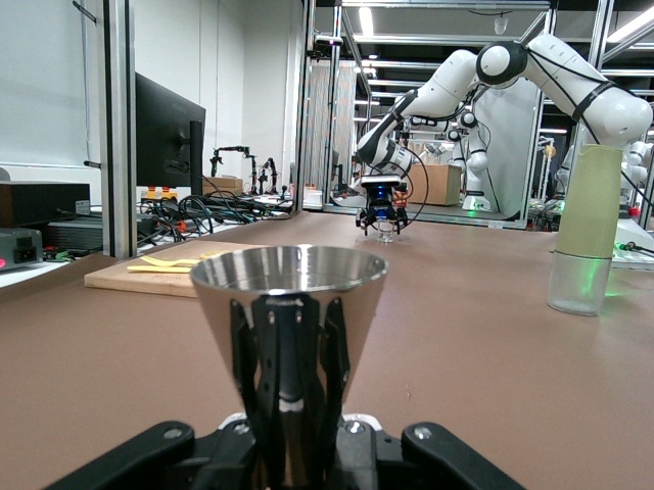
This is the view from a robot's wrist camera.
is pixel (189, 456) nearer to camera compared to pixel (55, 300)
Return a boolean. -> true
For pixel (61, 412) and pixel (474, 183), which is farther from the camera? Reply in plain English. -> Between pixel (474, 183) and pixel (61, 412), the one that lies farther from the camera is pixel (474, 183).
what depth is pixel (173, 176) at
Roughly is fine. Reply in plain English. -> The distance between the camera and pixel (173, 176) comes out to 54 in.
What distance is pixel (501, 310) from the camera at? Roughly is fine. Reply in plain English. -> The camera sees pixel (501, 310) at a depth of 22 in.
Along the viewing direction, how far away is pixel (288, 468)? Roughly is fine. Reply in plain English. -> Pixel (288, 468) is at a depth of 4 in.
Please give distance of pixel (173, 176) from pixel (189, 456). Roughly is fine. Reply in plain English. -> The distance separating pixel (173, 176) and pixel (189, 456) is roughly 55 in.
